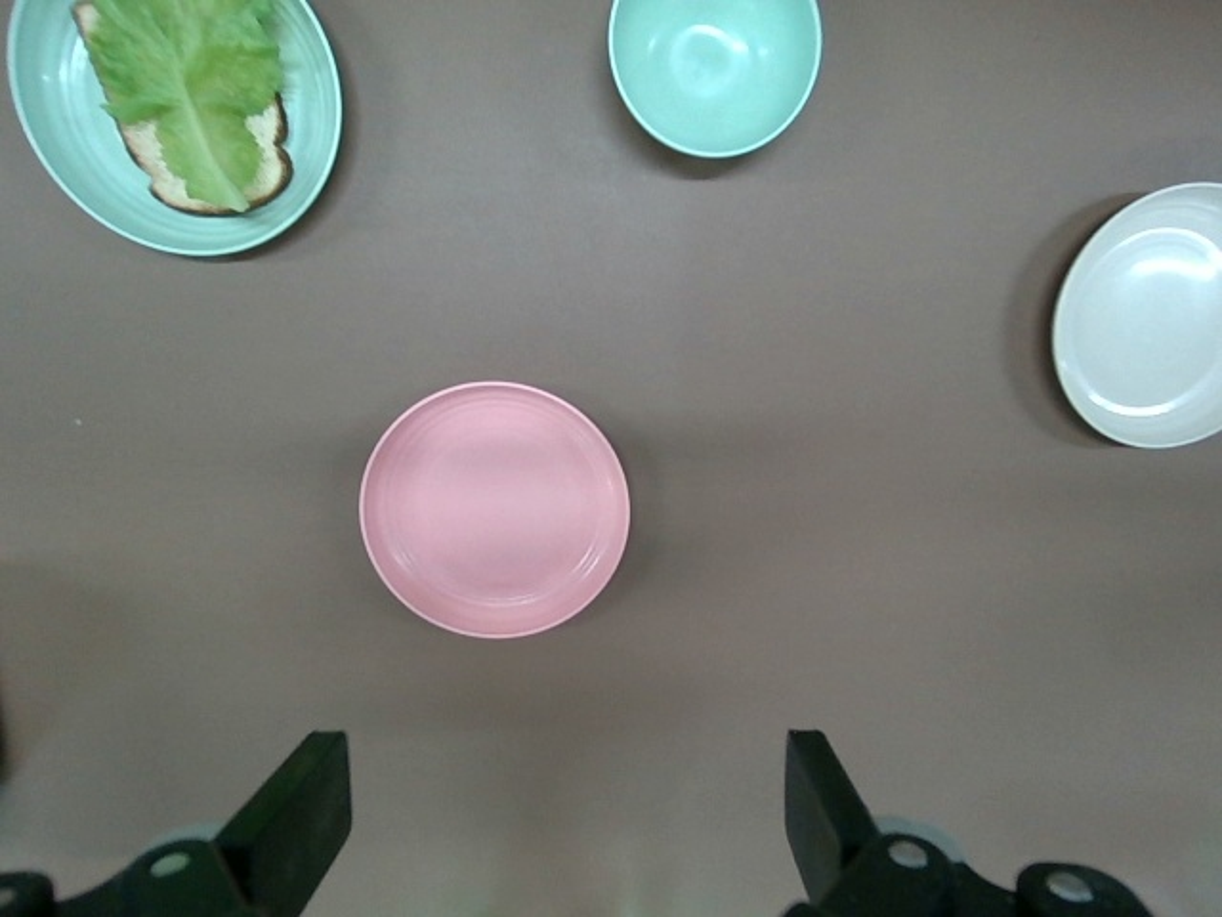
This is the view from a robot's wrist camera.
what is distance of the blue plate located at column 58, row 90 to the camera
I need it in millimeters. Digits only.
472
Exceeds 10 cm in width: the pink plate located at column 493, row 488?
yes
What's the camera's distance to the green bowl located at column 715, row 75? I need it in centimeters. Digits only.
49.8
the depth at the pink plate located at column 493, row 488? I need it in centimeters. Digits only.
56.5
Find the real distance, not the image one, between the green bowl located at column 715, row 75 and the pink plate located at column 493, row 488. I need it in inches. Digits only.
13.0
